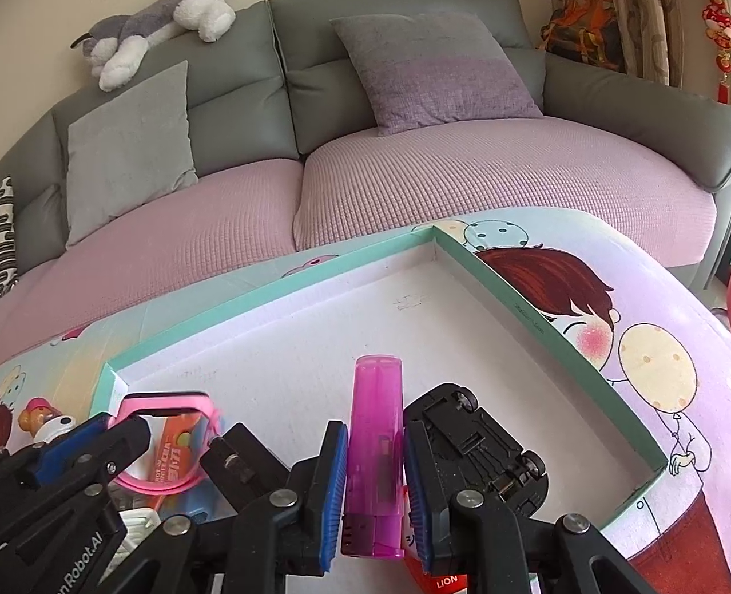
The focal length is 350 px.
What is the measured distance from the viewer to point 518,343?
20.1 cm

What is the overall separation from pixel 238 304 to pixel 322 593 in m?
0.198

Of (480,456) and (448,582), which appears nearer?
(448,582)

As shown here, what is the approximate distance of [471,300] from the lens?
0.781 ft

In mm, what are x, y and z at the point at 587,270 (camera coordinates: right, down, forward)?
(172, -26, 235)

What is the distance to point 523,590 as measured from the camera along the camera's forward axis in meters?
0.041

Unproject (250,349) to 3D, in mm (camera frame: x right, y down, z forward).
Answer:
(-83, 37, 242)

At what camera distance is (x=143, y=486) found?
0.133 meters

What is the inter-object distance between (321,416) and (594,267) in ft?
0.760

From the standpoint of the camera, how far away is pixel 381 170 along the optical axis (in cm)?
49.1

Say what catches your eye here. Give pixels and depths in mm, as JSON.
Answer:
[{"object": "red LION tube", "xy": [438, 582], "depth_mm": 99}, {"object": "translucent pink lighter", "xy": [375, 450], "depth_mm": 111}, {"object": "black toy car", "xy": [478, 444], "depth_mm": 132}]

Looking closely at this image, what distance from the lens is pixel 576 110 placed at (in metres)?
0.716

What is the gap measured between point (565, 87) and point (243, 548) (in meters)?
1.116

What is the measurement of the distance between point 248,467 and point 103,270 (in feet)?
1.748

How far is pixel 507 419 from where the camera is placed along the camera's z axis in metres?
0.163

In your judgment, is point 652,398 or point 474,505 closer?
point 474,505

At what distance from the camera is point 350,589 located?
11.2 centimetres

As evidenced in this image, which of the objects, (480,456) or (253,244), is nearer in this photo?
(480,456)
